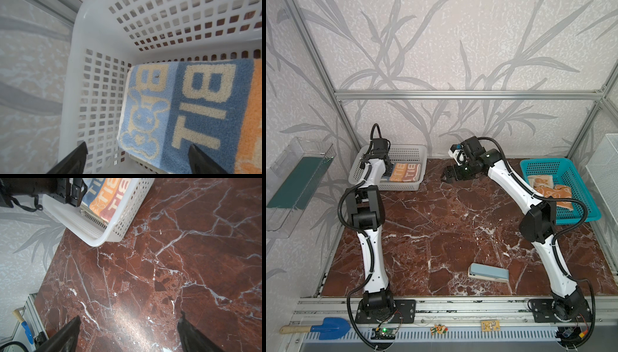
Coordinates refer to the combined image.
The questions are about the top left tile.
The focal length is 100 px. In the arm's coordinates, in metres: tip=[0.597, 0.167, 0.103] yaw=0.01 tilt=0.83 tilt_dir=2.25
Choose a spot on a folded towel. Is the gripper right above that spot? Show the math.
Folded towel: pixel (201, 111)
Going straight down, the gripper lands at: (154, 139)
Gap right in the picture ≈ 0.051 m
Gap up in the picture ≈ 0.032 m
Picture right, in the arm's axes = (cos(yaw), sin(yaw)) = (cos(0.01), sin(0.01)) = (1.000, 0.010)
Picture up, in the arm's axes = (-sin(yaw), cos(yaw)) = (-0.010, 1.000)
Move = gap right × picture right + gap up × picture up = 0.051 × (1.000, 0.010) + 0.032 × (-0.010, 1.000) = (0.051, 0.033) m
New position = tip + move = (0.597, 0.167) + (0.051, 0.033) = (0.648, 0.200) m
Length of the move = √(0.051² + 0.033²) = 0.061 m
Lined up (within 0.02 m)? 0.061 ≥ 0.02, so no
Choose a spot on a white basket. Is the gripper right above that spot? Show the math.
White basket: pixel (101, 46)
Going straight down, the gripper lands at: (154, 139)
Gap right in the picture ≈ -0.063 m
Gap up in the picture ≈ 0.119 m
Picture right, in the arm's axes = (cos(yaw), sin(yaw)) = (cos(0.01), sin(0.01)) = (1.000, 0.010)
Picture up, in the arm's axes = (-sin(yaw), cos(yaw)) = (-0.010, 1.000)
Move = gap right × picture right + gap up × picture up = -0.063 × (1.000, 0.010) + 0.119 × (-0.010, 1.000) = (-0.064, 0.118) m
New position = tip + move = (0.597, 0.167) + (-0.064, 0.118) = (0.533, 0.285) m
Length of the move = √((-0.064)² + 0.118²) = 0.134 m
Lined up (within 0.02 m)? 0.134 ≥ 0.02, so no
